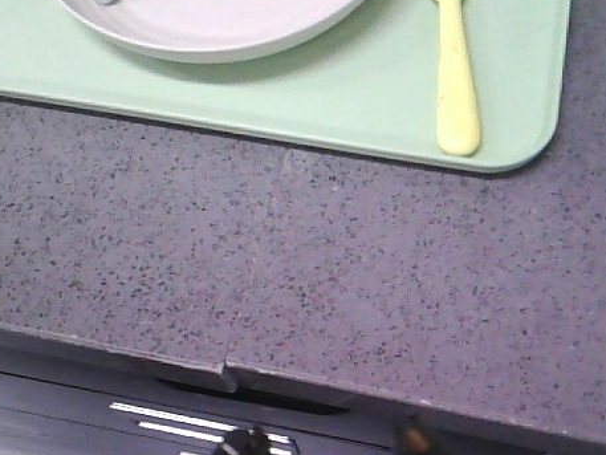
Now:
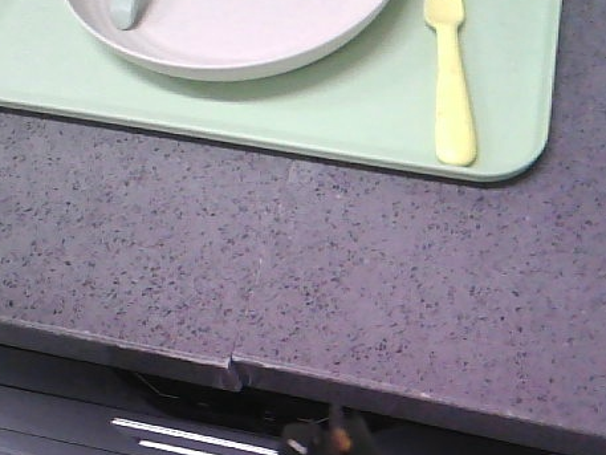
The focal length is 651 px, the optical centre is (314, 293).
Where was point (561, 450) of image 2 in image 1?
[565, 453]
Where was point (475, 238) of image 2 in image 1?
[478, 233]
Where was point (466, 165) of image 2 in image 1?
[469, 154]
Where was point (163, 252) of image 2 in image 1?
[152, 250]
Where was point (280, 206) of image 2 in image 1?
[274, 199]
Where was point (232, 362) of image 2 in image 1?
[226, 368]
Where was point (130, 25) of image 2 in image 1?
[112, 0]
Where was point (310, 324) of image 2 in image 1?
[306, 327]
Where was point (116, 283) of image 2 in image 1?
[103, 284]
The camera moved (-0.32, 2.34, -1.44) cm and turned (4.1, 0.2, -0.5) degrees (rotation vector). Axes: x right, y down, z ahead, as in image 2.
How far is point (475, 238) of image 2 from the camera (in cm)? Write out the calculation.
In image 1: (478, 233)
Lens distortion: small
Corrected for the turn = (478, 233) rotated by (-4.1, -0.2, 0.5) degrees = (475, 281)
Shift in y = 281 - 238 = 43 px
Pixels from centre = 281 - 293 = -12 px
Depth = (focal length · move down - pixels from centre · move ahead) / shift = (651 · 2.34 - (-12) · (-1.44)) / 43 = (1523.34 - 17.28) / 43 = 1506.06 / 43 = 35.0 cm
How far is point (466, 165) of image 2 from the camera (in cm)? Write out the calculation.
In image 1: (469, 154)
Lens distortion: small
Corrected for the turn = (469, 154) rotated by (-4.1, -0.2, 0.5) degrees = (466, 203)
Shift in y = 203 - 165 = 38 px
Pixels from centre = 203 - 293 = -90 px
Depth = (focal length · move down - pixels from centre · move ahead) / shift = (651 · 2.34 - (-90) · (-1.44)) / 38 = (1523.34 - 129.6) / 38 = 1393.74 / 38 = 36.7 cm
